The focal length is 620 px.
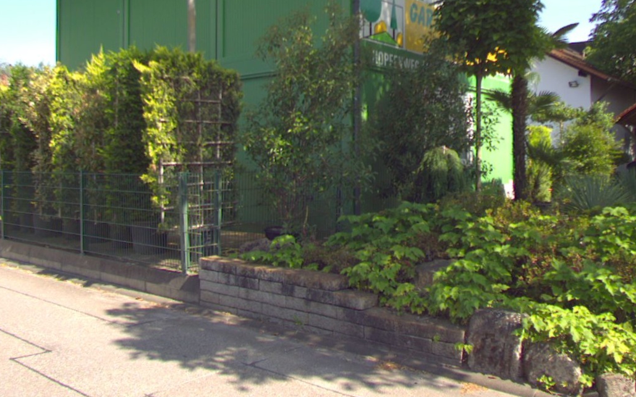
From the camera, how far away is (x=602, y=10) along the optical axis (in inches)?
1230

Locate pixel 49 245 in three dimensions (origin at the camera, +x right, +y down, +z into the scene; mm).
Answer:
(-3962, 665, 9095)

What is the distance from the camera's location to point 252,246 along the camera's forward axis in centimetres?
884

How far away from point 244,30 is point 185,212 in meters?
4.70

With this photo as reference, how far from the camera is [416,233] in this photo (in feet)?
20.0

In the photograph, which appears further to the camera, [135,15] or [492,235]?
[135,15]

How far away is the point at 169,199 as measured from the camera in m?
6.99

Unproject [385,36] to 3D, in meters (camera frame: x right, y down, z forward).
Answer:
(1.06, -2.48, 9.55)

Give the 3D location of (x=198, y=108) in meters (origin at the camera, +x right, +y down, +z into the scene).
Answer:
(-1.43, -1.06, 7.32)

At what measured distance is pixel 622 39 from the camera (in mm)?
25397

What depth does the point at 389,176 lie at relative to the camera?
9.74 meters

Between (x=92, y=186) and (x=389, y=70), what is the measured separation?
4536mm

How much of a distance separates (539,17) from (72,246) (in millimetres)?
7827

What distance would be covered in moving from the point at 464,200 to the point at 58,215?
6.05 m

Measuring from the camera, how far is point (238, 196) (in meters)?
7.96

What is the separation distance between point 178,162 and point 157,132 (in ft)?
1.45

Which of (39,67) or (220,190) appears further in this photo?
(39,67)

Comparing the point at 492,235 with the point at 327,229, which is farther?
the point at 327,229

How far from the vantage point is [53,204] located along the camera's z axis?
30.2 ft

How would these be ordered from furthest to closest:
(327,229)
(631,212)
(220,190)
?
(327,229), (220,190), (631,212)

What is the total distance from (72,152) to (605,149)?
10.0 meters

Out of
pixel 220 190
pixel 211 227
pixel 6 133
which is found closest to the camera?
pixel 220 190

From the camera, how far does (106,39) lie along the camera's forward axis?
13173 mm
